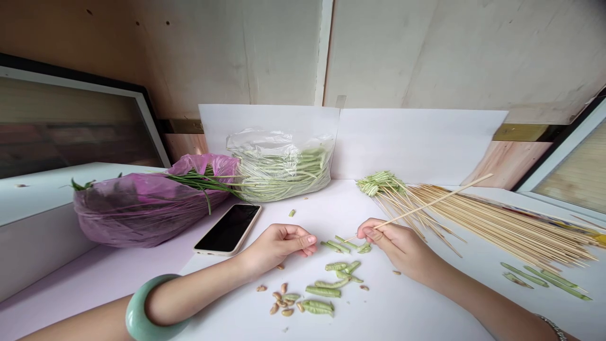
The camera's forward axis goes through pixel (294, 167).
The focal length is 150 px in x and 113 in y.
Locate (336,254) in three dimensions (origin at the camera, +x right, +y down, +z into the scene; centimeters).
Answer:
(7.5, 20.4, 26.0)

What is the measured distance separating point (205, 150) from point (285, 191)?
0.456m

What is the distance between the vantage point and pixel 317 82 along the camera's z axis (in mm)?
480

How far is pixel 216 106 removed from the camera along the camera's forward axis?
533mm

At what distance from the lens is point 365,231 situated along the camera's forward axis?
0.212 meters

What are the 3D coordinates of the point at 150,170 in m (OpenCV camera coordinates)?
(-0.367, 0.009, 0.376)

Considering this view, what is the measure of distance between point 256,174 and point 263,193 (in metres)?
0.071

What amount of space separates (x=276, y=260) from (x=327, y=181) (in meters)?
0.373

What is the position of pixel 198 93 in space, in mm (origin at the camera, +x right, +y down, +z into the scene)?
(-350, -365, 536)

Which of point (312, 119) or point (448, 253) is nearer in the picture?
point (448, 253)

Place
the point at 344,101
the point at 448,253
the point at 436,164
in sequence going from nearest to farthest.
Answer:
the point at 448,253 → the point at 344,101 → the point at 436,164

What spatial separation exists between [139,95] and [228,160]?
458 mm

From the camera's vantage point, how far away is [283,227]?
9.50 inches

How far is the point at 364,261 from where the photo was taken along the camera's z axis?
249mm

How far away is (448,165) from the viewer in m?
0.574

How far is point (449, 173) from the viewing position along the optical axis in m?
0.587

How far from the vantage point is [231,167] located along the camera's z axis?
1.340 ft

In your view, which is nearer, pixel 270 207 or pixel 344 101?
pixel 270 207

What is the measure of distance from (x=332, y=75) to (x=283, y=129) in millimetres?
275

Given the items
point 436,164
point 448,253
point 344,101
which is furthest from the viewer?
point 436,164

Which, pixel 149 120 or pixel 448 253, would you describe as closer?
pixel 448 253

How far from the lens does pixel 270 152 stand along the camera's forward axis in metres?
0.430

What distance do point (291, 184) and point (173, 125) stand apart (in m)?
0.631
